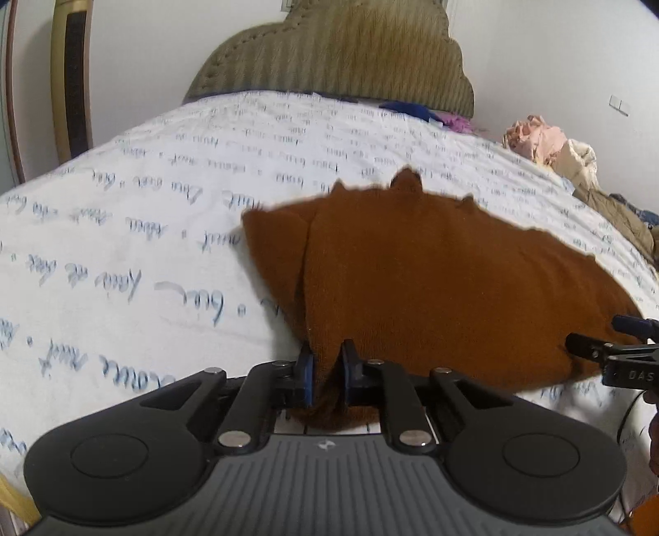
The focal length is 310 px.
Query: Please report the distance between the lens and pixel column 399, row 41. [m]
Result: Approx. 1.302 m.
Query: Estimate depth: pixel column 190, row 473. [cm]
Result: Approx. 4.5 cm.
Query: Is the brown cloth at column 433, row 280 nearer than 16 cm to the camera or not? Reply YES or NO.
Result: NO.
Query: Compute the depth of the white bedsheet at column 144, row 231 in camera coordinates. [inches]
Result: Approx. 8.8 in.
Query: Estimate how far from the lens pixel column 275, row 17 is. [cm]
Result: Approx. 95.3 cm.
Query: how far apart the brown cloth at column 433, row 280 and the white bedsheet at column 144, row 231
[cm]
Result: Approx. 23.2 cm.
